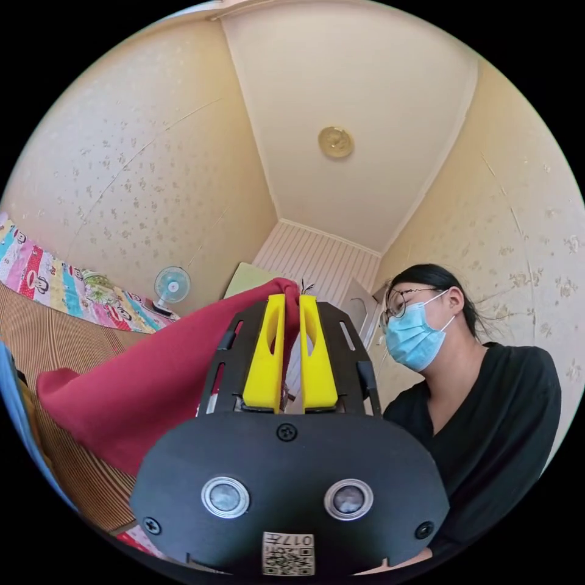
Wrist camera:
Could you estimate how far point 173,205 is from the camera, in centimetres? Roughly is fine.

151 centimetres.

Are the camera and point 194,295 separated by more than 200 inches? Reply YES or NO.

NO.

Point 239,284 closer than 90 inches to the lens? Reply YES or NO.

NO.

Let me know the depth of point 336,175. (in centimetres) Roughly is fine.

223 centimetres.

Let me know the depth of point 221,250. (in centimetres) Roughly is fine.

261 centimetres.

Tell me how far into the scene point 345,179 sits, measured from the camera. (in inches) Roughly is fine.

88 inches.

